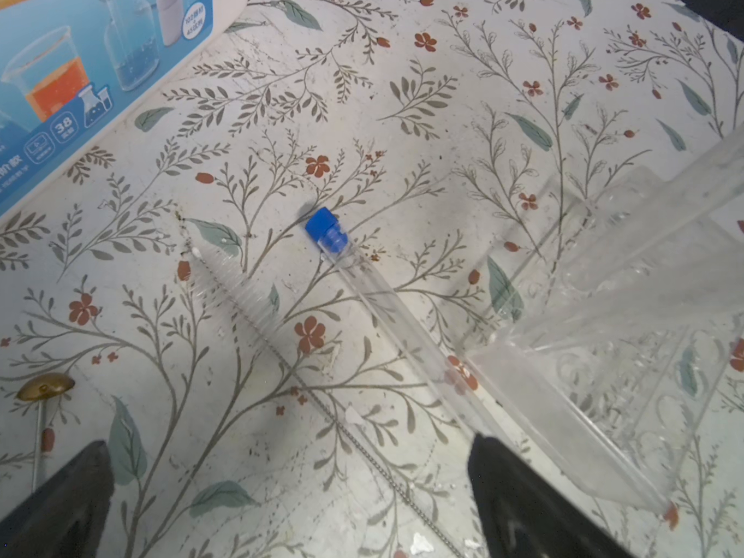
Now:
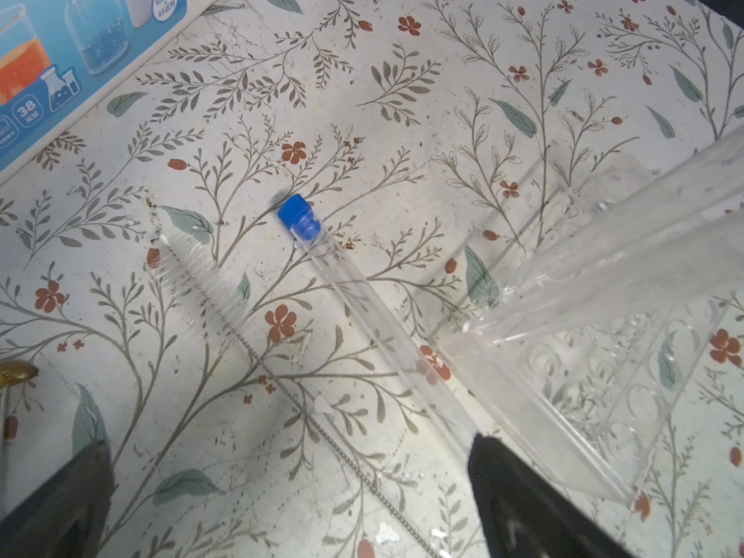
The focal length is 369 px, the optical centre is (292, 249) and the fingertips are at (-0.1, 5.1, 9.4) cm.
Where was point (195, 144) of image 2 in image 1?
[221, 159]
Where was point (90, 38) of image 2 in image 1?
[125, 56]
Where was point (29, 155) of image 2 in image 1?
[61, 170]
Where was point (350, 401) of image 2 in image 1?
[381, 411]
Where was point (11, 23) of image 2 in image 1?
[57, 44]
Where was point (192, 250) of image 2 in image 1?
[222, 262]
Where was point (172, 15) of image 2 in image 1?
[199, 33]
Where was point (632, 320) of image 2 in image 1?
[655, 330]
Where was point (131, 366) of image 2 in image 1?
[165, 378]
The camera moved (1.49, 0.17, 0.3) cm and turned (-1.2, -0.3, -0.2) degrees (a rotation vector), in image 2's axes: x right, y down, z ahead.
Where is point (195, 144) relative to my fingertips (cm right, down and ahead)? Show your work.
Same point in image 1: (221, 159)
Lens distortion: small
Without the rotation = (221, 159) rotated by (1.2, 0.3, 0.2) degrees = (223, 151)
Disparity in x = 223 - 195 = 28 px
Pixels from centre = 223 - 292 = -69 px
Depth = (focal length × move right - pixels from centre × move ahead) / disparity = (369 × 1.49 - (-69) × 0.3) / 28 = (549.81 - (-20.7)) / 28 = 570.51 / 28 = 20.4 cm
Right of the camera ≈ -5.4 cm
Down from the camera ≈ -5.4 cm
From the fingertips = (right, down, depth) - fingertips = (-5.4, -5.4, 20.4) - (-0.1, 5.1, 9.4) = (-5.3, -10.5, 11.0) cm
Between the fingers? no
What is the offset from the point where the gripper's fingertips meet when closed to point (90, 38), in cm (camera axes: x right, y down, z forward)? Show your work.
Same point in image 1: (125, 56)
Lens distortion: small
Without the rotation = (125, 56) rotated by (1.2, 0.3, 0.2) degrees = (126, 46)
Disparity in x = 126 - 90 = 36 px
Pixels from centre = 126 - 292 = -166 px
Depth = (focal length × move right - pixels from centre × move ahead) / disparity = (369 × 1.49 - (-166) × 0.3) / 36 = (549.81 - (-49.8)) / 36 = 599.61 / 36 = 16.7 cm
Right of the camera ≈ -9.2 cm
Down from the camera ≈ -9.0 cm
From the fingertips = (right, down, depth) - fingertips = (-9.2, -9.0, 16.7) - (-0.1, 5.1, 9.4) = (-9.1, -14.1, 7.3) cm
Between the fingers? no
